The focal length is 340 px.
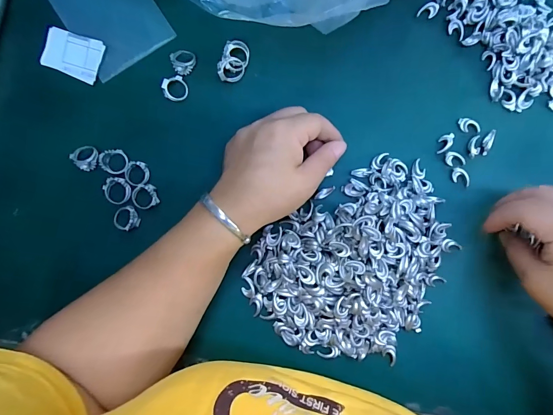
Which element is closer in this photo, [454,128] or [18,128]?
[454,128]

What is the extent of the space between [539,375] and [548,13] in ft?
1.099

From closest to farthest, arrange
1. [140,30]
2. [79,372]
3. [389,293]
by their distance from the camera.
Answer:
[79,372], [389,293], [140,30]

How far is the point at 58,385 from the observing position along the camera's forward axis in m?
0.223

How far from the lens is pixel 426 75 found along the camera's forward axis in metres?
0.313

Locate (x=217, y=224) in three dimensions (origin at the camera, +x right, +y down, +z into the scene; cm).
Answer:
(-4.2, 1.2, 25.8)

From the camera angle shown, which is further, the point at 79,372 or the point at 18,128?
the point at 18,128

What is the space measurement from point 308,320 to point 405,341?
0.090 m

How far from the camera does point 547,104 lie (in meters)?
0.297

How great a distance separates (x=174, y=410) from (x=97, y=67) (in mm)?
295

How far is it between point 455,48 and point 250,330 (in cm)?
32.7

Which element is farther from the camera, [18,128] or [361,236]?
[18,128]

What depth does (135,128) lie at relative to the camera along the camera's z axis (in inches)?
13.22

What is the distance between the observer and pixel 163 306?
26.0cm

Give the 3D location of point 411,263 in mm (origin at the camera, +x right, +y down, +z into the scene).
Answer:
(115, 47, 277)

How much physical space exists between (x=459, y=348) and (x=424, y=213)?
128 millimetres

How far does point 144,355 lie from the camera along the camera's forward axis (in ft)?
0.826

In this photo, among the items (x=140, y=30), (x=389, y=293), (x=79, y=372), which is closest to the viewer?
(x=79, y=372)

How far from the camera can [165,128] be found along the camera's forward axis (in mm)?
332

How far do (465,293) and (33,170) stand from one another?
43.1 centimetres

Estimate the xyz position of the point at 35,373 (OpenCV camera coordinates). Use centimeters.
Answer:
(-14.2, 9.9, 22.0)

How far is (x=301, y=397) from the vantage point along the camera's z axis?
0.223m

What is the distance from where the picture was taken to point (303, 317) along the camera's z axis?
29.4cm
